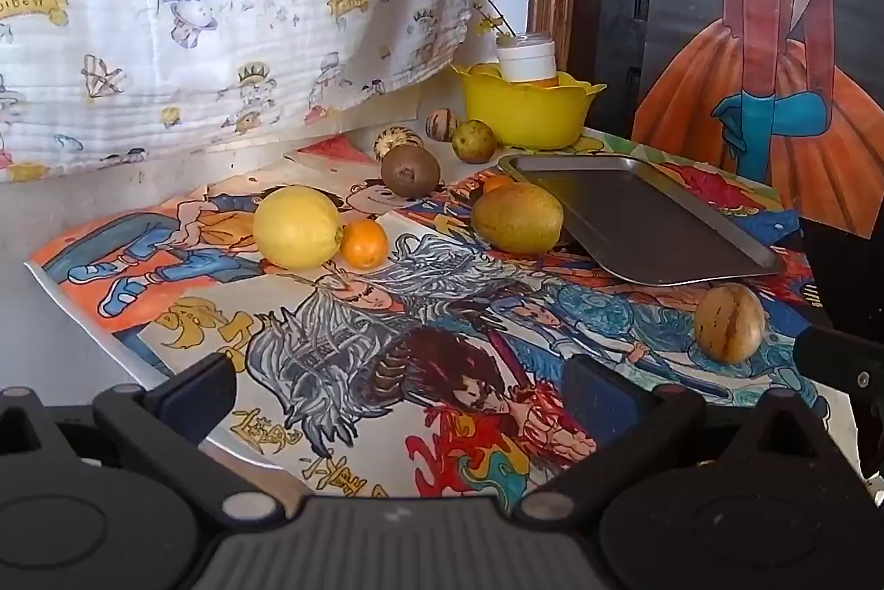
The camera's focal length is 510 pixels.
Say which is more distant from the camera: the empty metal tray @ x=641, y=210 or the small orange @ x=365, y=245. empty metal tray
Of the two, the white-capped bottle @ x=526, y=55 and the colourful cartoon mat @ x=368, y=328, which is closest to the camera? colourful cartoon mat
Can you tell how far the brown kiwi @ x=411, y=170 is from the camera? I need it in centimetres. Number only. 45.7
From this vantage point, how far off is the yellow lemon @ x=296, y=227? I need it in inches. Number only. 12.3
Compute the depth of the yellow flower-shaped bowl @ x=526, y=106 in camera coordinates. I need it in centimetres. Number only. 62.6
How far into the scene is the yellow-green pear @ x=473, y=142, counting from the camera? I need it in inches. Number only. 23.0
